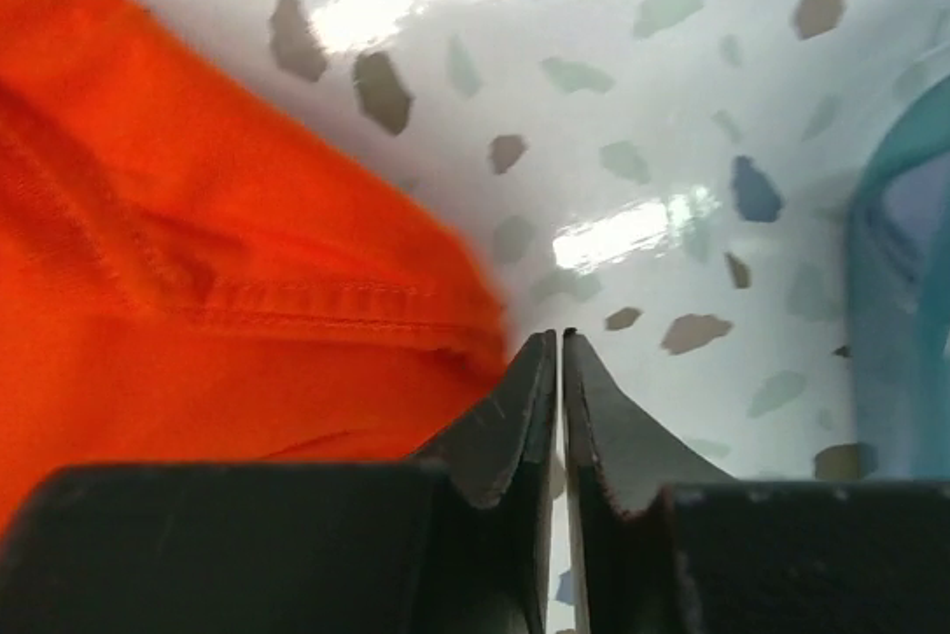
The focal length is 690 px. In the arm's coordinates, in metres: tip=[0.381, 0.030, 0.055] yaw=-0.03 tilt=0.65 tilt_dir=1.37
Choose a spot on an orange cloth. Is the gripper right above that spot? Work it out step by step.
Orange cloth: pixel (212, 291)
Where the gripper would land: (538, 294)
Offset right in the picture ≈ -0.080 m
Offset up in the picture ≈ 0.009 m
Picture right, in the arm's axes = (cos(yaw), sin(yaw)) = (cos(-0.03), sin(-0.03)) = (1.000, -0.030)
Picture up, in the arm's axes = (-sin(yaw), cos(yaw)) = (0.030, 1.000)
Move = offset right × picture right + offset up × picture up = -0.080 × (1.000, -0.030) + 0.009 × (0.030, 1.000) = (-0.080, 0.011) m
New position = tip + move = (0.381, 0.030) + (-0.080, 0.011) = (0.301, 0.041) m
Distance to move = √((-0.080)² + 0.011²) = 0.081 m
Lined up (within 0.02 m)? 0.081 ≥ 0.02, so no
